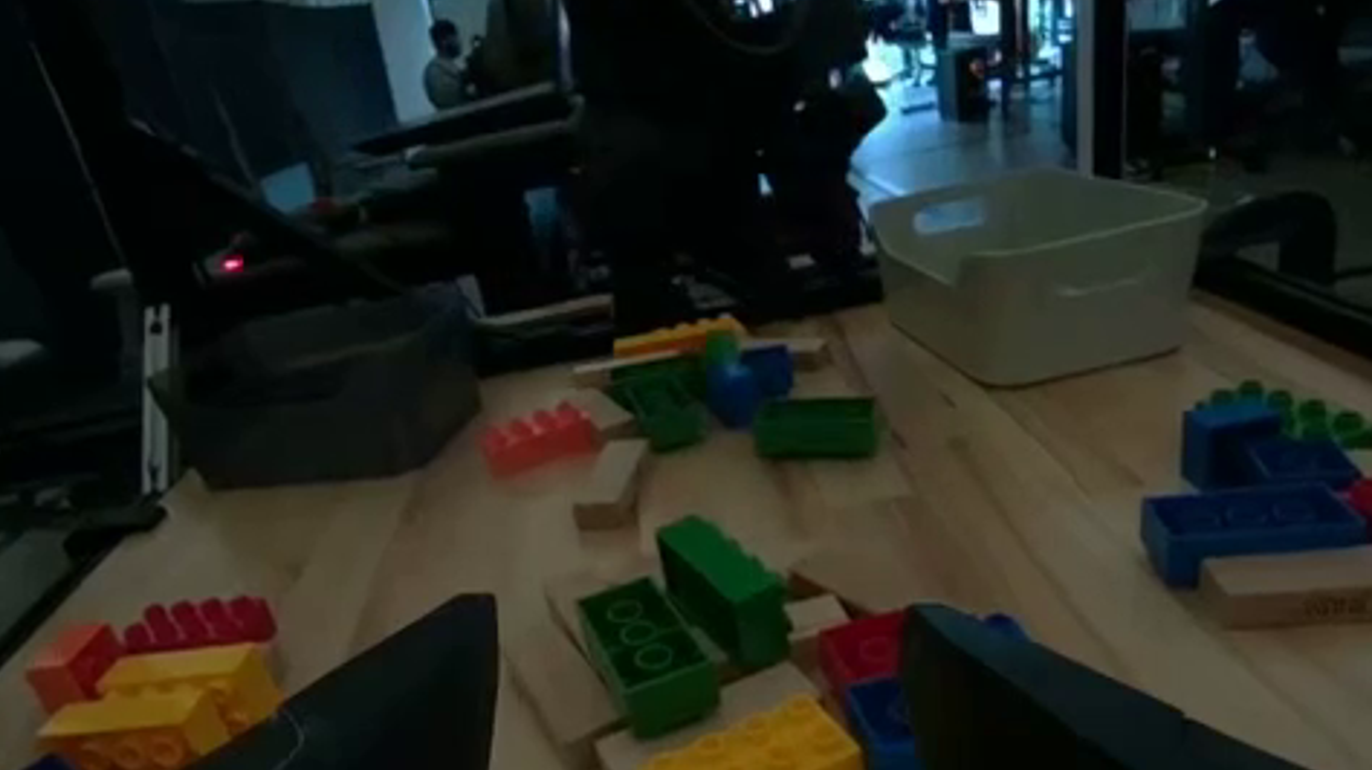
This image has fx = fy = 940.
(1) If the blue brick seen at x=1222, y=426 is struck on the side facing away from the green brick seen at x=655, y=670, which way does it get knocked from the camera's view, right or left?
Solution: left
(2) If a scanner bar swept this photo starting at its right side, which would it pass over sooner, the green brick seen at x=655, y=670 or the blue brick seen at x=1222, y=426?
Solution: the blue brick
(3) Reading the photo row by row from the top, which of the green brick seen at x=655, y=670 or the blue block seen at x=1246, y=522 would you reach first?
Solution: the blue block
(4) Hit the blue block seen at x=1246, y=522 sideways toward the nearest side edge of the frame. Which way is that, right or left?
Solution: right
